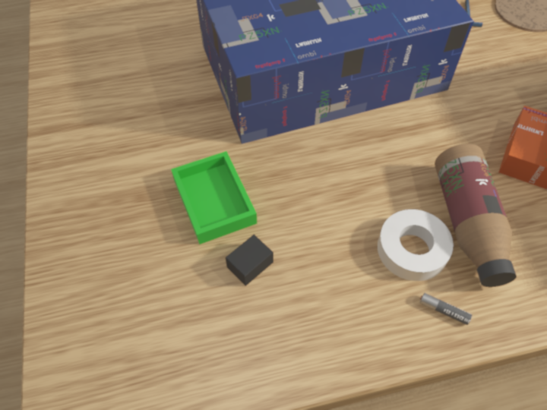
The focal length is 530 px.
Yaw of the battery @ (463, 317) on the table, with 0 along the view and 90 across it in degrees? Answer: 61
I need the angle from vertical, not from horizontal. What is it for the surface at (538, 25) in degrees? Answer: 89
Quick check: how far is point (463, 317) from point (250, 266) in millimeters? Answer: 190
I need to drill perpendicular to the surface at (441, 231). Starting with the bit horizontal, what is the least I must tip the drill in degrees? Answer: 90
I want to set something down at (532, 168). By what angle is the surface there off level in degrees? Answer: 89
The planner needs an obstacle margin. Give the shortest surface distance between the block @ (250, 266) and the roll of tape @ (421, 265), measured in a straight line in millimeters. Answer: 100
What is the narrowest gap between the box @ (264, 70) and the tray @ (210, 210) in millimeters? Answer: 28
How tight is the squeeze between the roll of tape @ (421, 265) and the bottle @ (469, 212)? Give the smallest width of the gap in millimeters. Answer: 4
